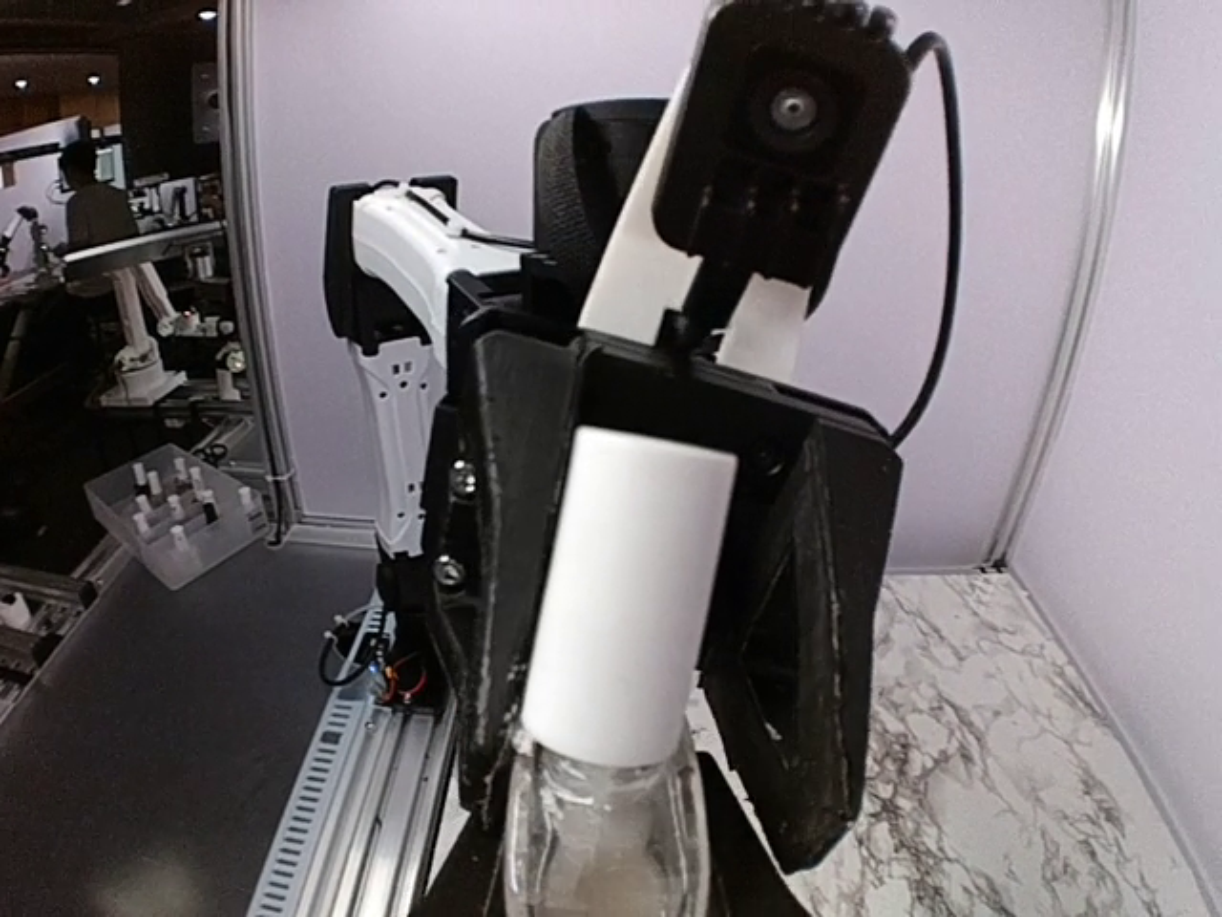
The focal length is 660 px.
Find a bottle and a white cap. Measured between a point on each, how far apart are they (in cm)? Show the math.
Bottle: pixel (604, 831), depth ~ 6.0 cm
White cap: pixel (646, 501), depth ~ 5.6 cm
Offset across the image ~ 3.5 cm
Depth offset = 6.0 - 5.6 = 0.4 cm
Straight-line distance = sqrt(offset across the image**2 + depth offset**2) = sqrt(3.5**2 + 0.4**2) = 3.5 cm
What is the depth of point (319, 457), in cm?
81.0
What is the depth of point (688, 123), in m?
0.106
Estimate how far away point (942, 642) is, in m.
0.678
